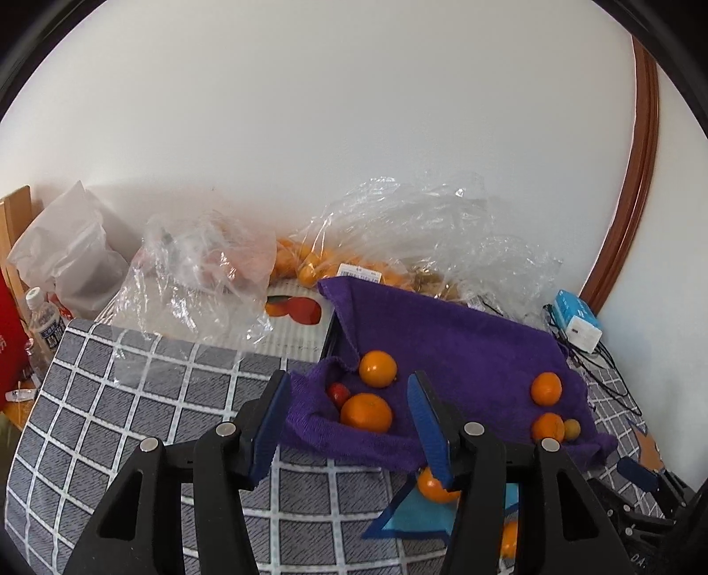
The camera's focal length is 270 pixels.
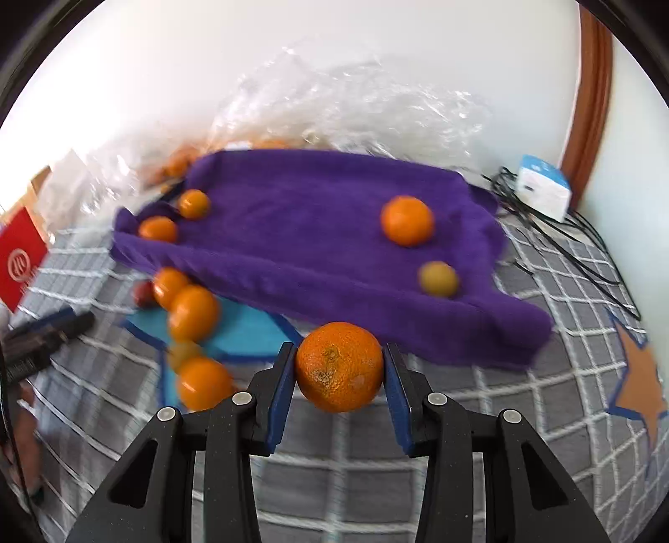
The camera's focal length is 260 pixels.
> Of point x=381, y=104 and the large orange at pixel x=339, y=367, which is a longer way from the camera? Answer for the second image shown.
Point x=381, y=104 is more distant.
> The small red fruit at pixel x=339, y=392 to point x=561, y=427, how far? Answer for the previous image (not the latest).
23.3 cm
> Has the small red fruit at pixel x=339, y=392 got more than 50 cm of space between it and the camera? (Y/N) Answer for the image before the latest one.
N
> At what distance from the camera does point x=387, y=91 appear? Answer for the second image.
The camera is 29.0 cm from point x=387, y=91.
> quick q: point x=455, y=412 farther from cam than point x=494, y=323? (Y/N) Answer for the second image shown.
N
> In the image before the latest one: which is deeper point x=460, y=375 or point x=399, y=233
The farther one is point x=399, y=233.
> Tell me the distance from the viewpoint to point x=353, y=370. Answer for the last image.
Close to 9.1 cm.
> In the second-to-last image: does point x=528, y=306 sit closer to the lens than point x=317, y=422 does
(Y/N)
N
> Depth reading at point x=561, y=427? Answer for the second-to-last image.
Maybe 19.6 cm.
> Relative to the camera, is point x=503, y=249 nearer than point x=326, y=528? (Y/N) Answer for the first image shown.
N
